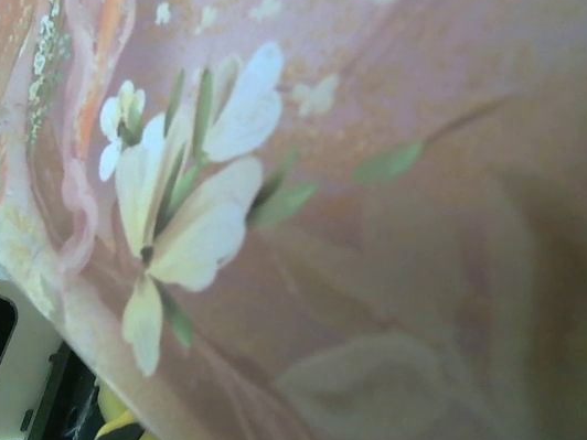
Q1. The spot at (x=251, y=351) is how far from the spot at (x=18, y=304)? In millimetres, please. Digits only.
A1. 103

Q2. How far does the spot at (x=251, y=308) lie from the point of view of this shot? In millimetres, please. Digits only.
A2. 69

Q3. What depth does the camera see the spot at (x=159, y=186) at? In millimetres, please. Digits only.
A3. 86

